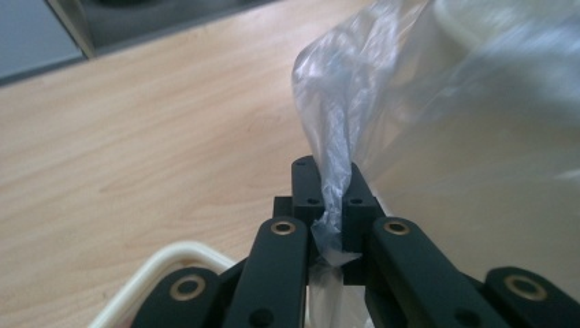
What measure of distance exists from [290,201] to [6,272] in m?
0.22

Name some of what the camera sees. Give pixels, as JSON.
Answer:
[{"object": "bag", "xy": [411, 103]}]

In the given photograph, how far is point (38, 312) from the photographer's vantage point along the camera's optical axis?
0.18 m

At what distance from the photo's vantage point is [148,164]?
24.1cm

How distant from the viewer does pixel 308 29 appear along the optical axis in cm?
35.0

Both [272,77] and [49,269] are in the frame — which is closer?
[49,269]

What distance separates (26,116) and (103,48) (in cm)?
131.0

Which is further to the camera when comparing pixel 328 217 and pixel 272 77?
pixel 272 77

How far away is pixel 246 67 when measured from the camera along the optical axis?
0.31 meters

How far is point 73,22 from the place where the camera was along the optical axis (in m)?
1.15

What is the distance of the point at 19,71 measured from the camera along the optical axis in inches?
44.80

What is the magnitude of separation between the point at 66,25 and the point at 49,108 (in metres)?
1.14

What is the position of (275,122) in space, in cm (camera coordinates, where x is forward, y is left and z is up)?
(26.4, 1.4, 3.7)

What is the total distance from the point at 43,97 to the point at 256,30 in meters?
0.23

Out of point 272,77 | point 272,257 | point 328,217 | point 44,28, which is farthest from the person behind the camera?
point 44,28

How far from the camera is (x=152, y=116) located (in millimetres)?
273

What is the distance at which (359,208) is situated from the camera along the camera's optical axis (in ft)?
0.26

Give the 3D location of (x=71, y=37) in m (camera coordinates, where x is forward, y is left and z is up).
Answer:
(1.146, 0.853, 0.492)
